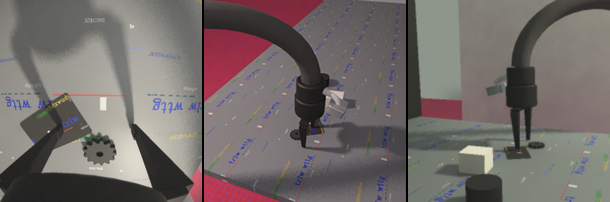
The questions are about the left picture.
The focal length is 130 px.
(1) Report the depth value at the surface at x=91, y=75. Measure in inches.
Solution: Maybe 4.9 inches.
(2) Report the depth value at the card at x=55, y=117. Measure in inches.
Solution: Maybe 5.5 inches.
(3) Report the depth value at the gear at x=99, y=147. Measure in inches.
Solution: Maybe 5.6 inches.
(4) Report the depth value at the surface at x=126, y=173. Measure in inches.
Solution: Maybe 6.5 inches.
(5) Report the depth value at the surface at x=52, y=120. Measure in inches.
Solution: Maybe 5.5 inches.
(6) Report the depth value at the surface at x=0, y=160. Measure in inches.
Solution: Maybe 7.0 inches.
